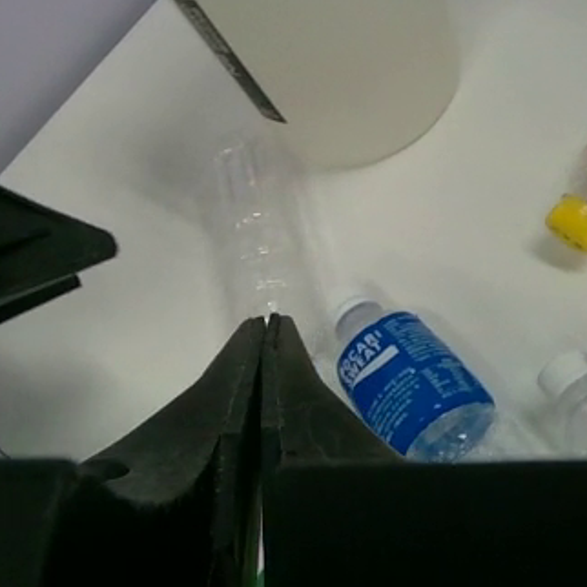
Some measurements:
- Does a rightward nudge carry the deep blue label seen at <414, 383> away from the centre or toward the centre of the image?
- away from the centre
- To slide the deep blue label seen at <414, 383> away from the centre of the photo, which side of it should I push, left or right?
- left
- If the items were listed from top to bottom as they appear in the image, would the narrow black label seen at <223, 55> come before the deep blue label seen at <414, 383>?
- yes
